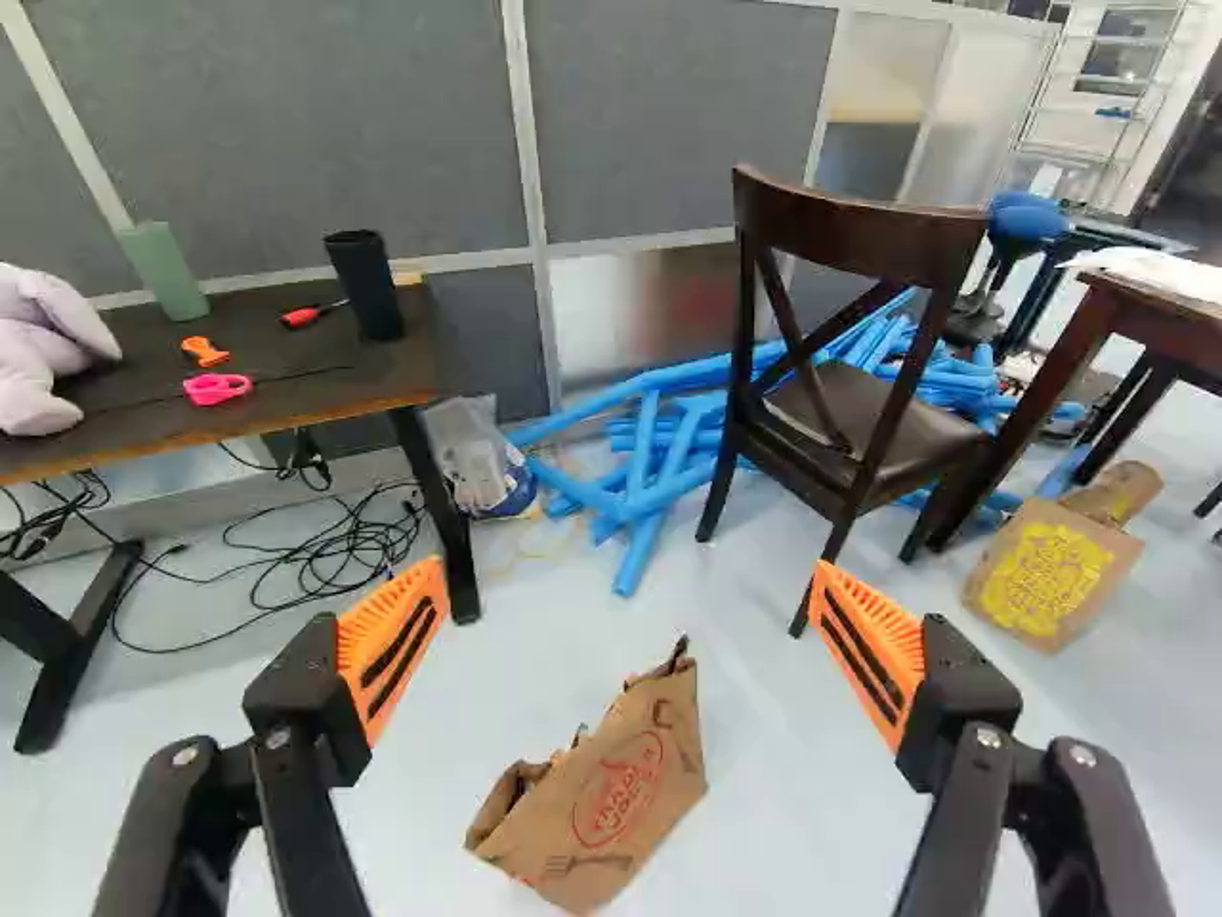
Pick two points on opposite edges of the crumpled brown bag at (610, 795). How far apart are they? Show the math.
Actual size ~ 35.0 cm
Endpoints: (507, 874), (700, 728)
Apparent size = sqrt((700 - 507)**2 + (874 - 728)**2) = 242 px
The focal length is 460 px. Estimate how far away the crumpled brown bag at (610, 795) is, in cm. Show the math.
Distance = focal length * actual size / apparent size = 460 * 35.0 / 242 = 66.5 cm
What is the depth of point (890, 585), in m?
1.223
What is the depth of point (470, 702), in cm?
98.5
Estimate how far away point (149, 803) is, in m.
0.089
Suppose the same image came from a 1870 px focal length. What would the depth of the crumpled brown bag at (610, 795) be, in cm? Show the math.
Distance = focal length * actual size / apparent size = 1870 * 35.0 / 242 = 270.5 cm
